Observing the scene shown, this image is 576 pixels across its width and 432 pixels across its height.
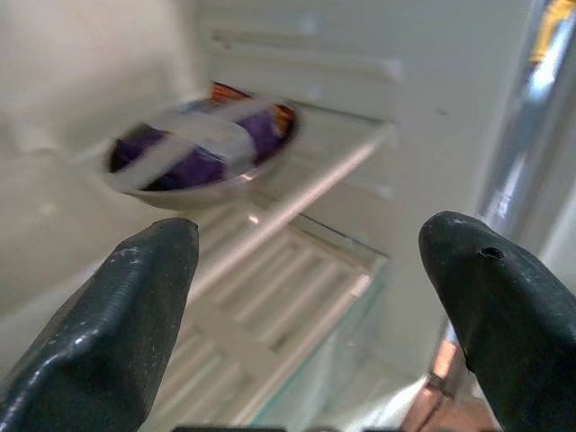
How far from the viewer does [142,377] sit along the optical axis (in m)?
0.068

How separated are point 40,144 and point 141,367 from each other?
1.203ft

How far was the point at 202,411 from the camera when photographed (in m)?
0.309

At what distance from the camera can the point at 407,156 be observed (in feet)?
1.094

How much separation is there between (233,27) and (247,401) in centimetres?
35.5

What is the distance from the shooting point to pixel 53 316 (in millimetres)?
61

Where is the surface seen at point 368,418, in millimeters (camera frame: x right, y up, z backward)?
(110, -284, -514)

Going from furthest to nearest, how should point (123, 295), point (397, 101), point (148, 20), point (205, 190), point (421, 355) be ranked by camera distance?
point (421, 355), point (148, 20), point (397, 101), point (205, 190), point (123, 295)

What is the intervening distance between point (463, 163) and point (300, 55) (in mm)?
175

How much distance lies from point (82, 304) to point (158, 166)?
0.650 ft

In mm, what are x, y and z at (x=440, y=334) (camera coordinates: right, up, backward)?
(191, -150, -466)

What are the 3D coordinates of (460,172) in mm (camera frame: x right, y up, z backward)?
(146, 38, -315)

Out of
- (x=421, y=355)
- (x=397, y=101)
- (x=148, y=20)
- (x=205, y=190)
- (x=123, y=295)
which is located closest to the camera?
(x=123, y=295)

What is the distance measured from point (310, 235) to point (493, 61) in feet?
0.883

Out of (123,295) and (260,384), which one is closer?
(123,295)

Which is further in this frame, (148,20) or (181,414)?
(148,20)

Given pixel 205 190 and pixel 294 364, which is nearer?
pixel 205 190

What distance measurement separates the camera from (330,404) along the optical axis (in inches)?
20.66

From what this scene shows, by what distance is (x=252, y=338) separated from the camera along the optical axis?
35.5 cm

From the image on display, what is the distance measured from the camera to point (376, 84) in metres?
0.310

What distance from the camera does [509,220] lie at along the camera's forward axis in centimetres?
31.1

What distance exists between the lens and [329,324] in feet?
1.211
